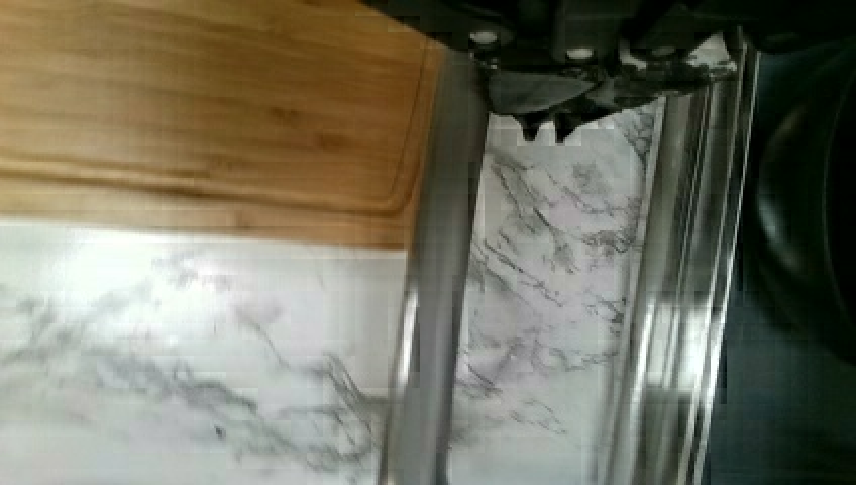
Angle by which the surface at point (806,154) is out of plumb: 10 degrees
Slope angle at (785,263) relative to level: 78 degrees
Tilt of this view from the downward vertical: 20 degrees
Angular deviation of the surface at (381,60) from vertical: 89 degrees
